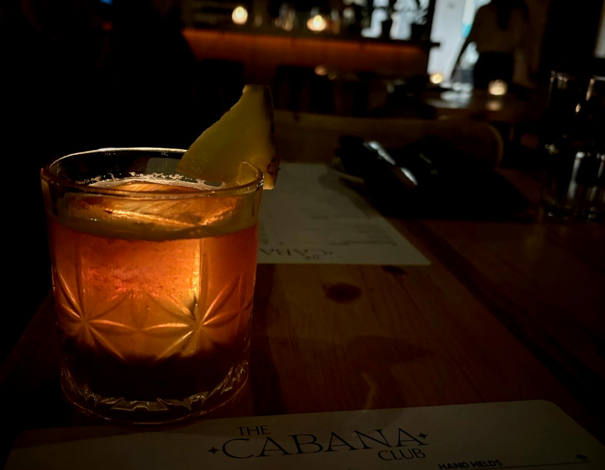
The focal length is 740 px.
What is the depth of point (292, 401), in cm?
31.1
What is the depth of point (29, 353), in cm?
33.2
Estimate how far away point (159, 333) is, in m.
0.291
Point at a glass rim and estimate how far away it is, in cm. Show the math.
Pixel: (147, 194)
Edge pixels: (40, 170), (261, 185)
Size in pixels = √((261 − 40)² + (185 − 170)²) = 222 px
Physical size ≈ 8.5 cm
Depth = focal length × physical size ÷ size in pixels = 740 × 8.5 ÷ 222 = 28.3 cm
